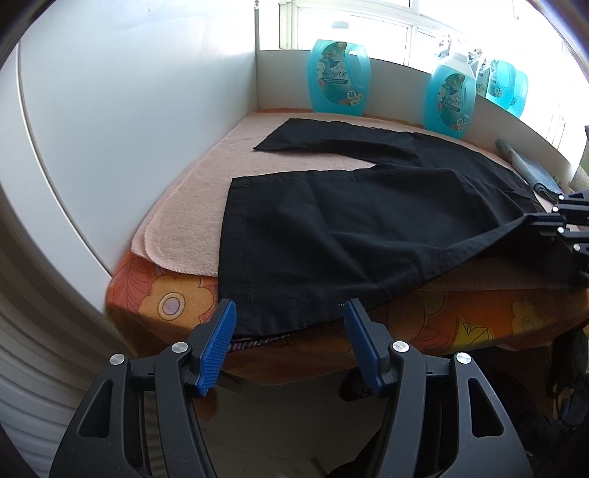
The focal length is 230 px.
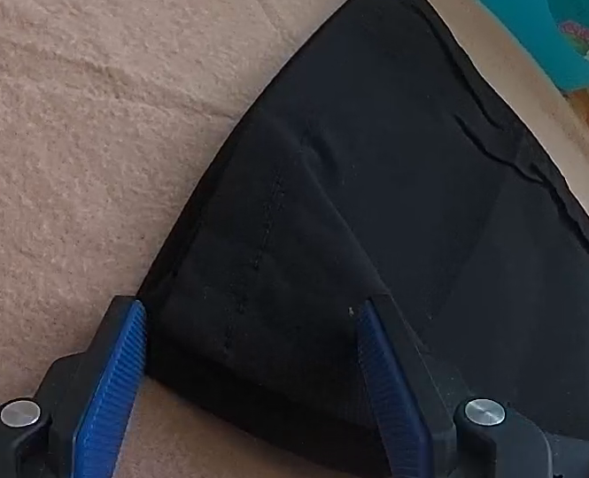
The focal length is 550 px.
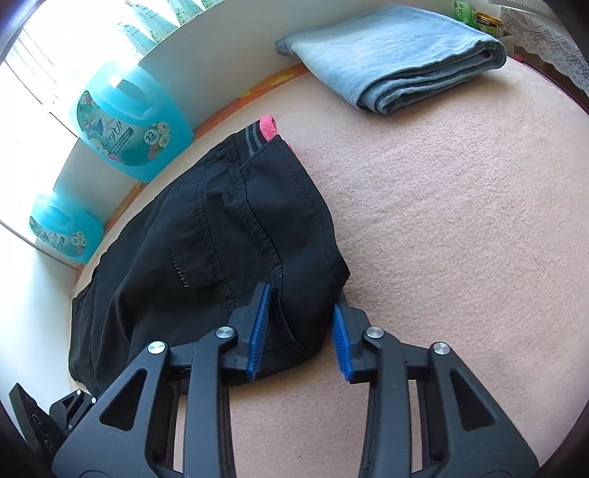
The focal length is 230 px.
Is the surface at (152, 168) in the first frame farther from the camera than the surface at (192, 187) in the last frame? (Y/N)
Y
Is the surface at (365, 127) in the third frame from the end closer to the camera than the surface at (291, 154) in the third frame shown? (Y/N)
N
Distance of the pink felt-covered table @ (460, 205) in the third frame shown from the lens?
roughly 119 mm
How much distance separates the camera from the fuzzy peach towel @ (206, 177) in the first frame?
roughly 283 mm
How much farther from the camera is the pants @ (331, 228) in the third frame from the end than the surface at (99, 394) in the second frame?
117 mm
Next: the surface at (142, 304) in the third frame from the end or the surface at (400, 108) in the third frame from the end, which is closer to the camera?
the surface at (142, 304) in the third frame from the end
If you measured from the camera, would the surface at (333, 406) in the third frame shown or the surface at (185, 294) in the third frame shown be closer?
the surface at (333, 406) in the third frame shown
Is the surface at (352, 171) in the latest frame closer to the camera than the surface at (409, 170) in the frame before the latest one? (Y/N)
Y
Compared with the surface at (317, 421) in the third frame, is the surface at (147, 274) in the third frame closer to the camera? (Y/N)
N
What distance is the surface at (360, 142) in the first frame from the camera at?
roughly 316 mm
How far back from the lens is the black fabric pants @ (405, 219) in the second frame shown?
roughly 195 mm
